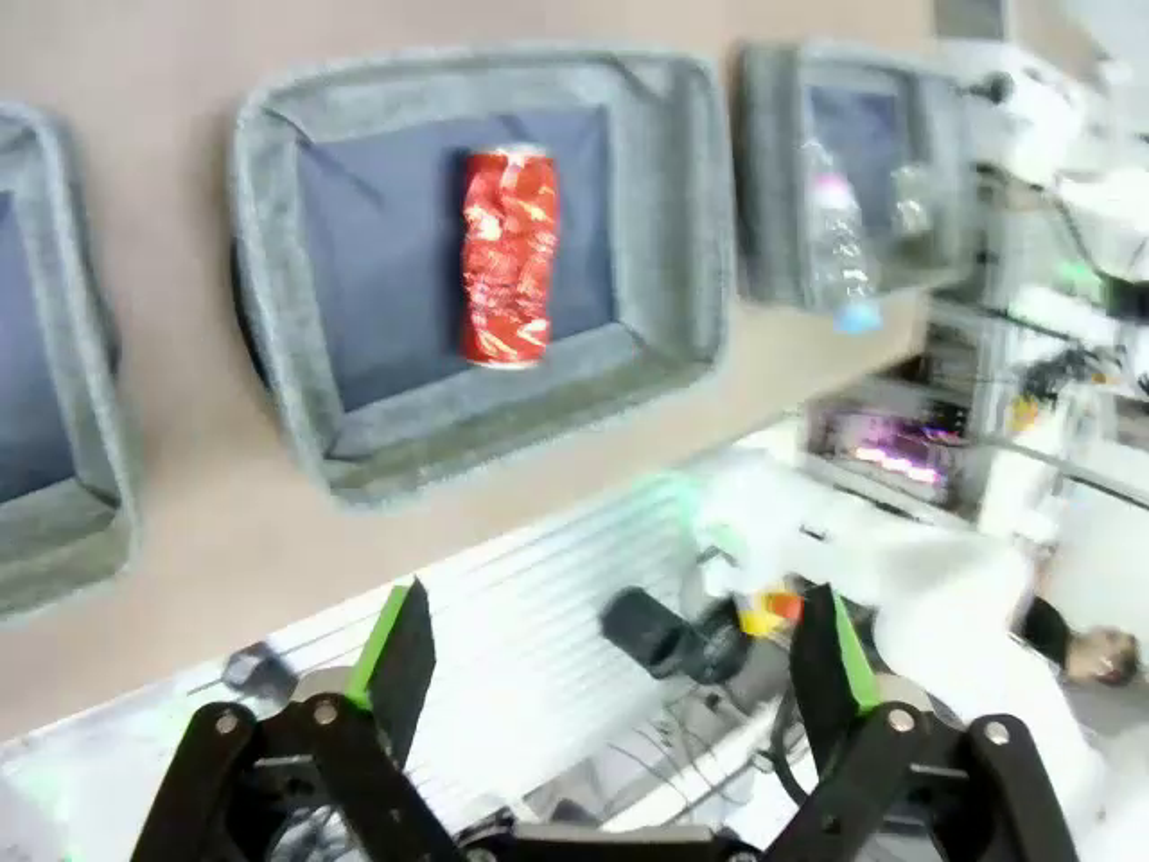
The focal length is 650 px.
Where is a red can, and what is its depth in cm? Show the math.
Position in the image: (510, 255)
Opposite edges: (504, 367), (513, 147)
Size in pixels = sqrt((513 - 504)^2 + (367 - 147)^2) = 220 px
Real size: about 12.6 cm
Depth = focal length * real size / size in pixels = 650 * 12.6 / 220 = 37.2 cm
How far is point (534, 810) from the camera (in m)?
0.833
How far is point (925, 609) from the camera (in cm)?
55.2
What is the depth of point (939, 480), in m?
2.082
